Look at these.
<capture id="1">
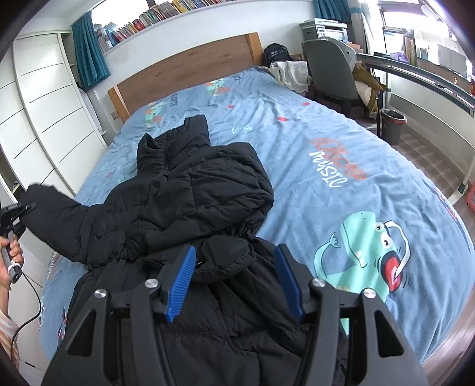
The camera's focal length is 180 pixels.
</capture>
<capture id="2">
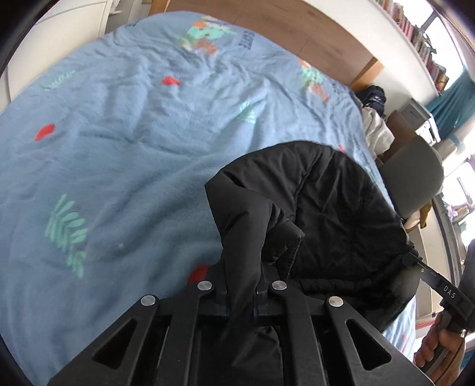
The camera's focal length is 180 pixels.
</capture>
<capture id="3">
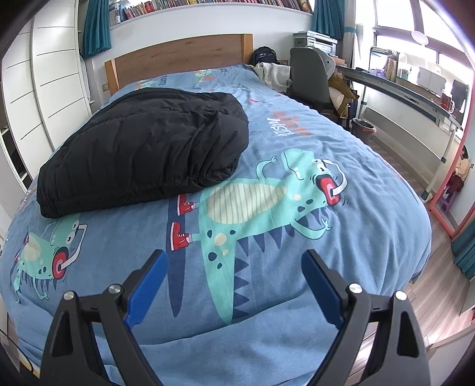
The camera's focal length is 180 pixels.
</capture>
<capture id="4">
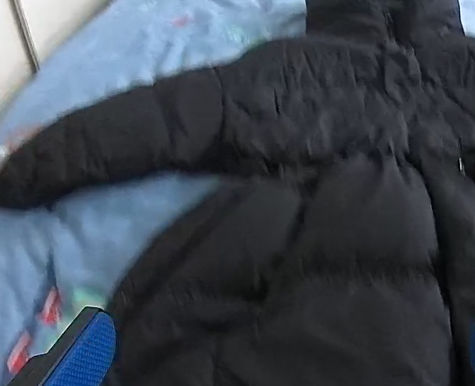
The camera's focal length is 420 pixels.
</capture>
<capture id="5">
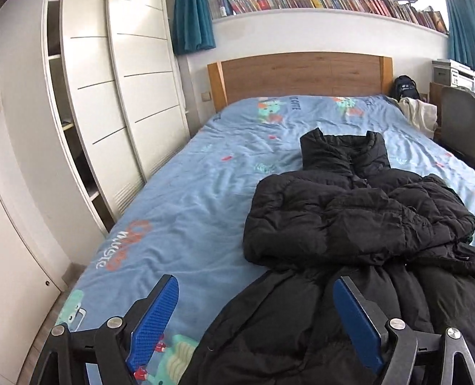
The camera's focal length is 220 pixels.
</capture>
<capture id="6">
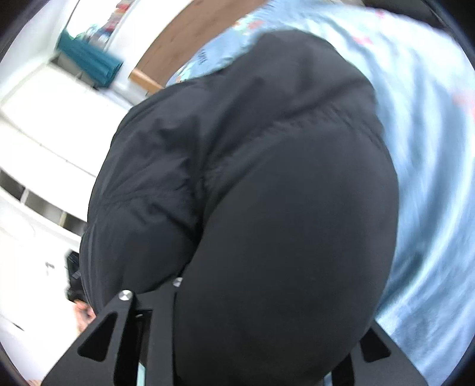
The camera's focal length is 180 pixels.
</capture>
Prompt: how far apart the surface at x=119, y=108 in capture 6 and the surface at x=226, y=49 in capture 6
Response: 1179mm

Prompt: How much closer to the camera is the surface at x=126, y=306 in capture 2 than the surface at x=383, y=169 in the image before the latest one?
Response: 408mm

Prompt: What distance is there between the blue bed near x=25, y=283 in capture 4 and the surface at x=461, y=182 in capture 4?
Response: 437mm

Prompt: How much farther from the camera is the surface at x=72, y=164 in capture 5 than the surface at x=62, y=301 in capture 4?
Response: 359mm

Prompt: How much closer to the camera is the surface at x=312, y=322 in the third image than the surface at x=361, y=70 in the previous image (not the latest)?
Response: 1247mm

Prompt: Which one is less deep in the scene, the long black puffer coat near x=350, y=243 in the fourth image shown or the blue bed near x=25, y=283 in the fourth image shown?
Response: the long black puffer coat

